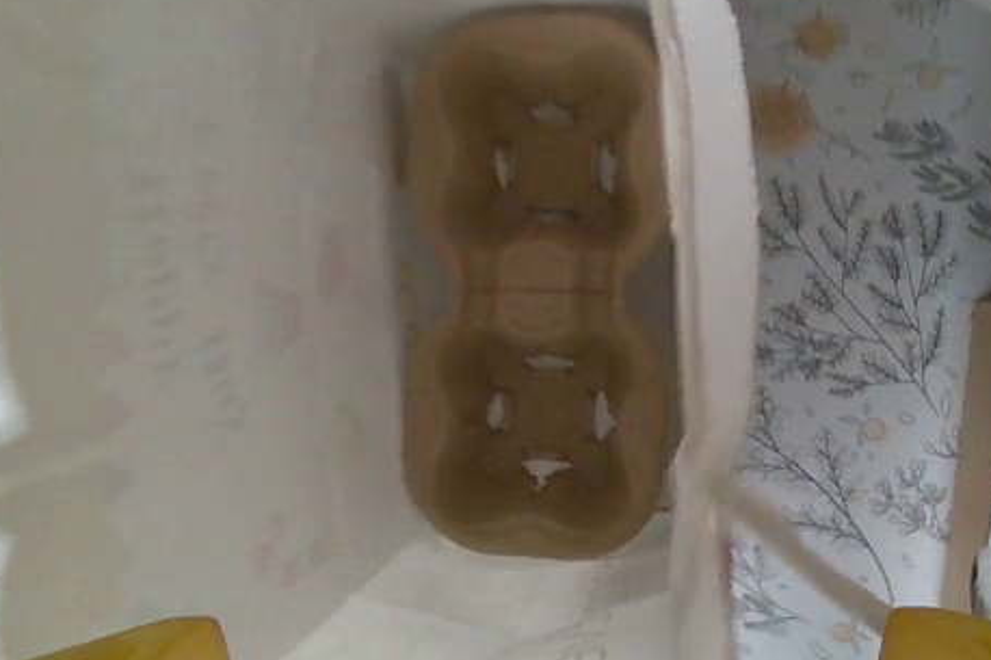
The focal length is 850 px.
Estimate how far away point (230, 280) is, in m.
0.231
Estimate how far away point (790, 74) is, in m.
0.359
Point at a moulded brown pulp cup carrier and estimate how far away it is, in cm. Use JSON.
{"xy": [542, 386], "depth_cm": 37.8}
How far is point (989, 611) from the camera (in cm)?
31.5
